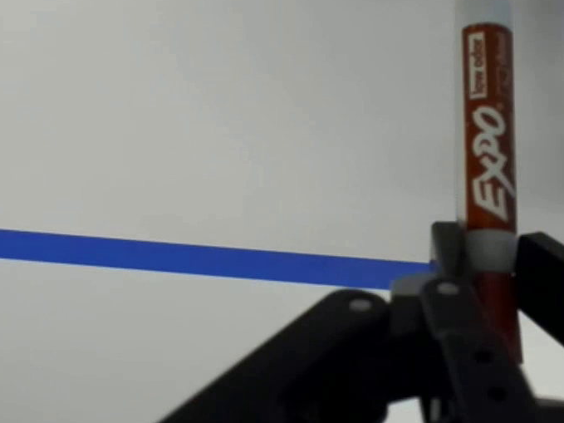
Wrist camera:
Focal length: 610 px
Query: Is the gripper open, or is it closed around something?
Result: The gripper is closed around the item between its fingers.
Query: Distance between the spot at (178, 18) and the marker at pixel (489, 127) please
No need to be exact.
Result: 16 cm
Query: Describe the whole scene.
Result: A black robotic gripper holds a red Expo marker labelled low odor on the right side of the view. Behind it is a plain white surface with a straight blue stripe running across it from the left edge toward the gripper.
Query: What's nearer the camera in this picture, the spot at (365, 119) or the spot at (397, 328)?
Result: the spot at (397, 328)
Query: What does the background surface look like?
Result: Plain white with a blue stripe
